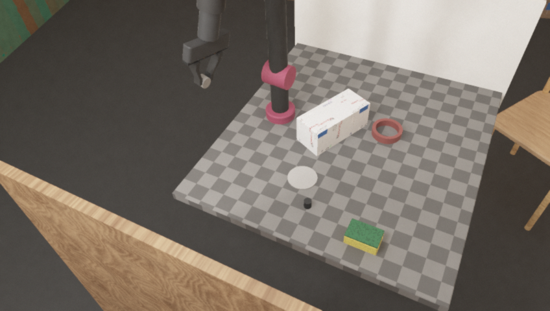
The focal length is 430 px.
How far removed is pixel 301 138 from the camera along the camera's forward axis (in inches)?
54.82

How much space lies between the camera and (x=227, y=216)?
4.020 feet

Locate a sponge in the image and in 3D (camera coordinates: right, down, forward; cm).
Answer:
(363, 236), at (22.9, 21.1, 111.3)

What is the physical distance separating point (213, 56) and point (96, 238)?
1.646 ft

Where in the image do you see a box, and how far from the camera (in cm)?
(332, 121), 133.1 cm

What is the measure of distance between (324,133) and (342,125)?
79 millimetres

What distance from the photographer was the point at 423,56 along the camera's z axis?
158.3 centimetres

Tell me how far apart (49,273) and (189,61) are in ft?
5.664

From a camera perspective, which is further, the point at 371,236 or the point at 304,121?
the point at 304,121

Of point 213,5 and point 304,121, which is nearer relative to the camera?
point 213,5

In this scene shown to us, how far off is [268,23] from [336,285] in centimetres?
132.1

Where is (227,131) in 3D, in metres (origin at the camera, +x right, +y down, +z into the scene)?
(-0.162, -0.083, 1.462)

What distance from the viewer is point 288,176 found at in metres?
1.308

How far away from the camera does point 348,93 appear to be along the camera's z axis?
1.419 m

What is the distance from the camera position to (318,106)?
1381mm

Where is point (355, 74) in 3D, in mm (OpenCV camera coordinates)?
(307, -309, 1644)

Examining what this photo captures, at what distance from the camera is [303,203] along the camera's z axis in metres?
1.221

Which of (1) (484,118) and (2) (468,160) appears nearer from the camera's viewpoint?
(2) (468,160)

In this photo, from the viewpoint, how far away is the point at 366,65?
5.513 feet

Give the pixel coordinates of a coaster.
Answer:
[302,177]
